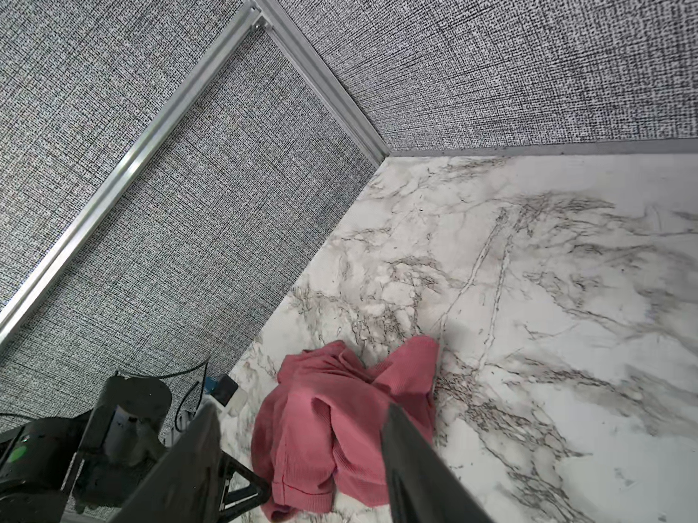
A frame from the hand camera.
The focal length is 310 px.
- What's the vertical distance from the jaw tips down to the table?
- 10.4 inches
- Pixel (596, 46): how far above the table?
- 4.3 inches
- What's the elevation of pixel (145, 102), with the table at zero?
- 16.6 inches
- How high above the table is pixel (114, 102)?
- 18.0 inches
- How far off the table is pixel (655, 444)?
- 0.0 inches
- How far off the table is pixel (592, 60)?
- 3.7 inches
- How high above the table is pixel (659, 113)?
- 0.9 inches
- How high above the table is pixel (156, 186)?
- 12.8 inches
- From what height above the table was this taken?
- 13.1 inches
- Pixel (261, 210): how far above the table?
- 5.4 inches
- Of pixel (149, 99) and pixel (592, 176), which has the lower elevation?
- pixel (592, 176)
